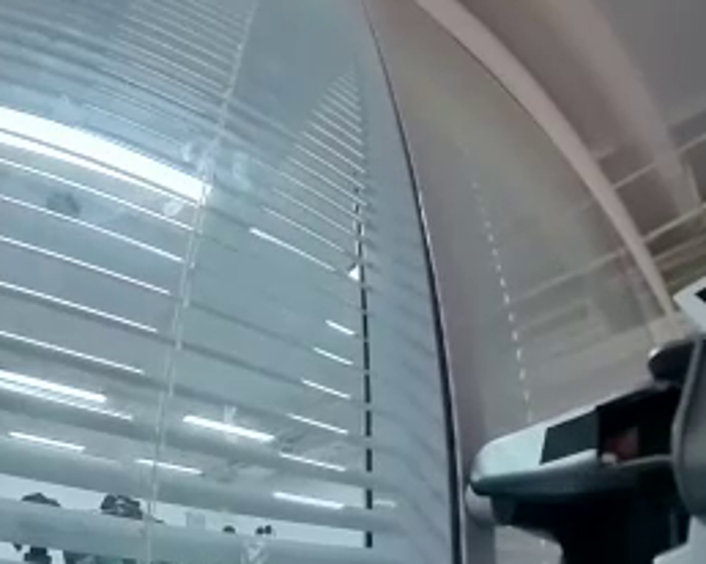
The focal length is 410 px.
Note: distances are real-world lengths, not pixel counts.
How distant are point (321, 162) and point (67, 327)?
0.236m

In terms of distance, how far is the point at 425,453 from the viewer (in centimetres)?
23.3

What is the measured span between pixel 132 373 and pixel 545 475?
0.586 ft

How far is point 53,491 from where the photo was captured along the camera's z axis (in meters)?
0.104

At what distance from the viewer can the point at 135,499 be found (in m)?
0.122

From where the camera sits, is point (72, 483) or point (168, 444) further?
point (168, 444)

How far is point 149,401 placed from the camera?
0.486 feet

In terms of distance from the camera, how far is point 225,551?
0.133 metres

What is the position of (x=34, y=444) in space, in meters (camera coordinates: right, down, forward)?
(-0.110, 0.050, 0.108)

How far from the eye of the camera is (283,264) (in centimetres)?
24.6

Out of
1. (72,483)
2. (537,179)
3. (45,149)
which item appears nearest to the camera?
(72,483)

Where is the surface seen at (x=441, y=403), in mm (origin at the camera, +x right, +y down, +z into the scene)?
(55, 70, 244)

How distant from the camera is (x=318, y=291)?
0.254 meters

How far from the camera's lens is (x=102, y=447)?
12.5 centimetres

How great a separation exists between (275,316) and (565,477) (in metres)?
0.158

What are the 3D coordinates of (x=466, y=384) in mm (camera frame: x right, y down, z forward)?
(72, 60, 255)

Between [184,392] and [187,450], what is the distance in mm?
26

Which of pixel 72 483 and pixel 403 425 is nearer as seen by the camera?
pixel 72 483

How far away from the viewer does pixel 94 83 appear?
0.228 meters

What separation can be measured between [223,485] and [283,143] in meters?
0.249

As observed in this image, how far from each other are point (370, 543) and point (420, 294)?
18.1 centimetres

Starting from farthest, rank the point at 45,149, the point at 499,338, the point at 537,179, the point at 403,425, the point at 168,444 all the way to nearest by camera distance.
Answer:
the point at 537,179
the point at 499,338
the point at 403,425
the point at 45,149
the point at 168,444
